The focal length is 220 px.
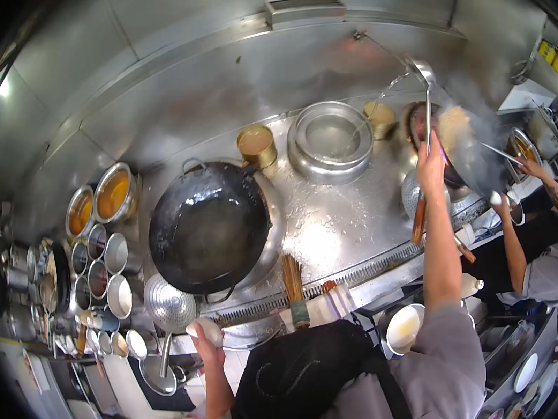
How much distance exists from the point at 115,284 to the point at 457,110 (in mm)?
1645

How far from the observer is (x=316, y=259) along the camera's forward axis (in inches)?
31.05

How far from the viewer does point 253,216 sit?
0.717 meters

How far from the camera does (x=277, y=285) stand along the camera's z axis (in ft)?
2.505

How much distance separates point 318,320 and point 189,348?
19.70 inches

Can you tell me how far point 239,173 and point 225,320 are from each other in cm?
56.5

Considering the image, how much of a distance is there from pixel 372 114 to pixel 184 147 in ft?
2.944

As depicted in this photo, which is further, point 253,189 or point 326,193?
point 326,193

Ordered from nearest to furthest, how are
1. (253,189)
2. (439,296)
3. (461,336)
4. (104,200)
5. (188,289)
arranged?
(461,336)
(439,296)
(188,289)
(253,189)
(104,200)

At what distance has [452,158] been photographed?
0.652 meters

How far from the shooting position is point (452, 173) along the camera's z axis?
0.584m

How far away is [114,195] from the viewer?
85.7 cm

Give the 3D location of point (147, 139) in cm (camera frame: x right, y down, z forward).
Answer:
(-65.1, -34.0, 87.5)

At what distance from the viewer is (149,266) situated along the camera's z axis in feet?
2.761

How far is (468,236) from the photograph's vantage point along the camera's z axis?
2.115ft

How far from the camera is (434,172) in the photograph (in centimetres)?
37.3

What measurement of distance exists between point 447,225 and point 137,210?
1.160m

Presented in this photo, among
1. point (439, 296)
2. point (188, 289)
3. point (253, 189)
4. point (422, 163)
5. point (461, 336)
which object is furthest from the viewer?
point (253, 189)

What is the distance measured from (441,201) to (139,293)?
1.066 meters

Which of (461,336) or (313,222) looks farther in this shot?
(313,222)

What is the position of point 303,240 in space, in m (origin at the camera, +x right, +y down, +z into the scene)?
(0.093, 0.118, 0.811)

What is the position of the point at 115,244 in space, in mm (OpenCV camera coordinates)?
(-692, 147, 705)

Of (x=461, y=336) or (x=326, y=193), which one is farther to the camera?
(x=326, y=193)
